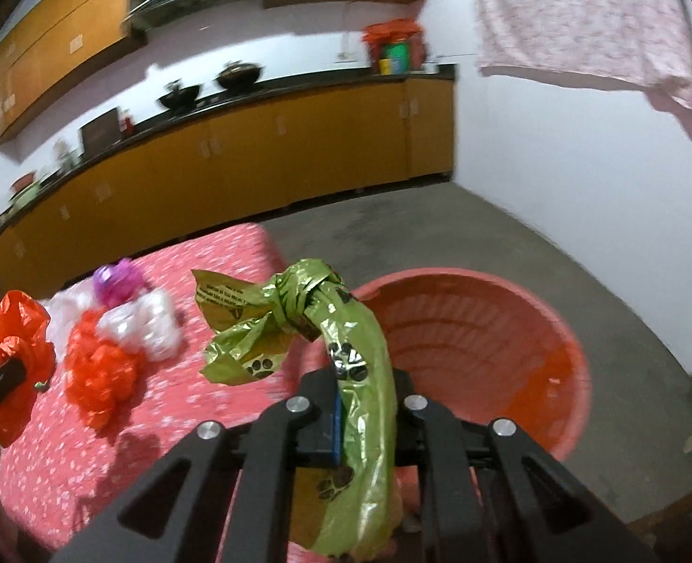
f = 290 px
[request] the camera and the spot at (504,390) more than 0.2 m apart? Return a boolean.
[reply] True
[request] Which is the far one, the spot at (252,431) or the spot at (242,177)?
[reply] The spot at (242,177)
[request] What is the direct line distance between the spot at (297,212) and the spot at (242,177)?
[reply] About 0.41 m
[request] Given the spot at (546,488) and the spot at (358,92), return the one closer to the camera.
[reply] The spot at (546,488)
